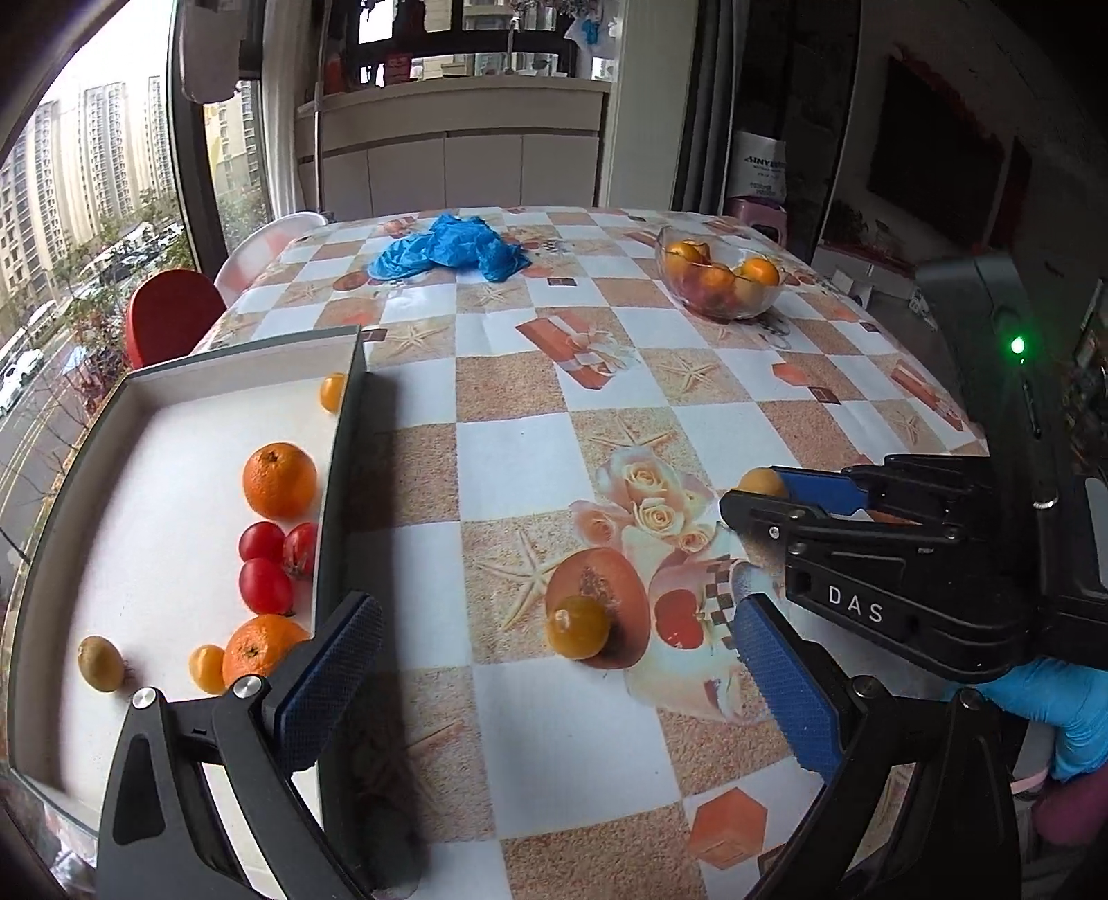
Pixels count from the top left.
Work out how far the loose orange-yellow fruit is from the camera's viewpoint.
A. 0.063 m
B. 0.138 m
B
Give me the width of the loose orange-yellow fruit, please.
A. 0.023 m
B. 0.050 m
A
